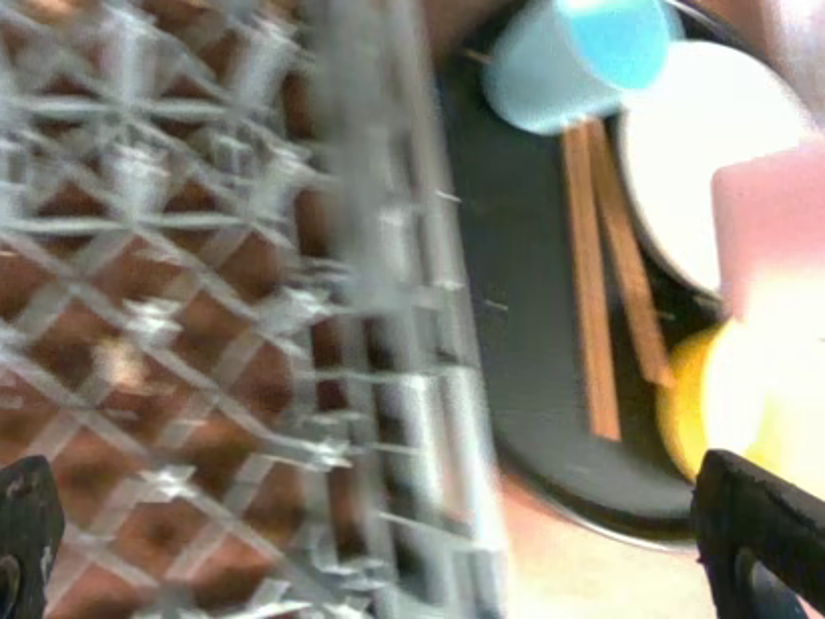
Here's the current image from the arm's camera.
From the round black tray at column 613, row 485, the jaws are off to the left as seen in the photo.
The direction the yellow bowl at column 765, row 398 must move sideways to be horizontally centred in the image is left.
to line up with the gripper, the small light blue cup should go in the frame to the left.
